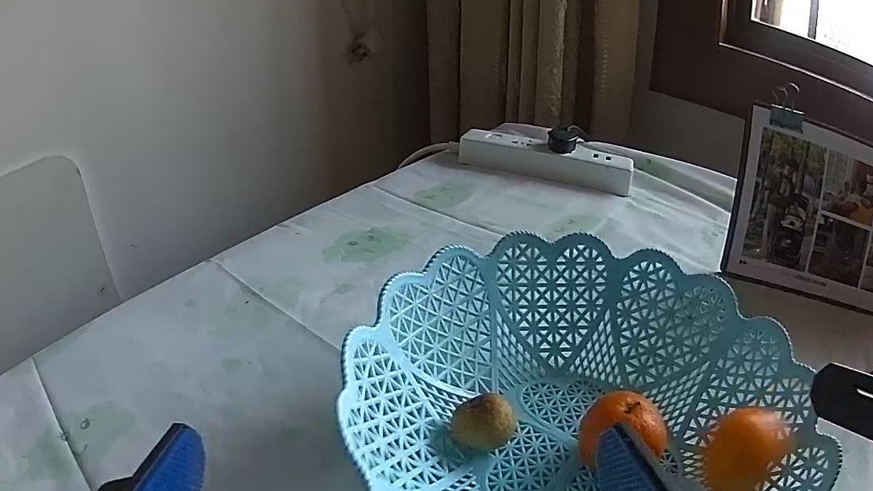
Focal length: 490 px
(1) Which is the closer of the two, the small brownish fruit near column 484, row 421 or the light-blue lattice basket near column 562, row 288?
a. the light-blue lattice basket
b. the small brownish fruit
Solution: b
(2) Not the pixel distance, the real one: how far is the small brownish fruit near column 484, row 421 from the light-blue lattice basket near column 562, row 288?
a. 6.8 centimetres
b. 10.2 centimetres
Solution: b
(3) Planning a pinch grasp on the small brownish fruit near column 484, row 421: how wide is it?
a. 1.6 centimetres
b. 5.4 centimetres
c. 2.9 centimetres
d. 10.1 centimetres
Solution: c
